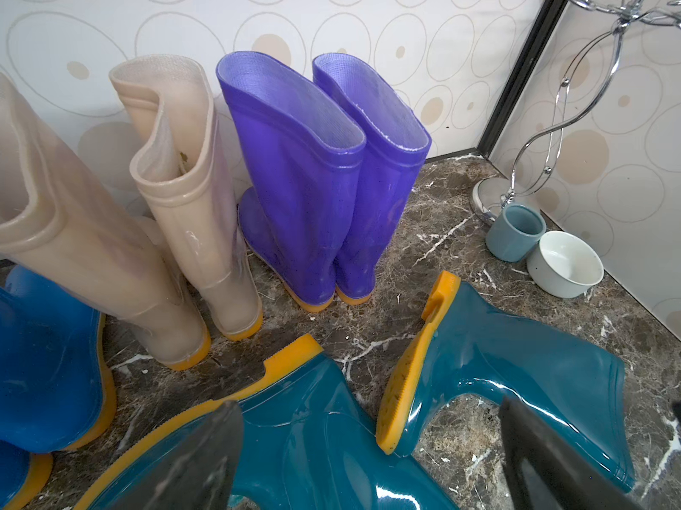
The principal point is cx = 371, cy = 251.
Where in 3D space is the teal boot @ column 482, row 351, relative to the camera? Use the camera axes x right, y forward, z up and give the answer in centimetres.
(14.2, 36.2, -11.6)

